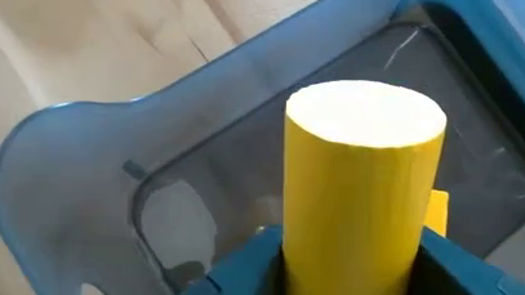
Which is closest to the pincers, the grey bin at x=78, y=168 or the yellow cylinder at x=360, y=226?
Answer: the yellow cylinder
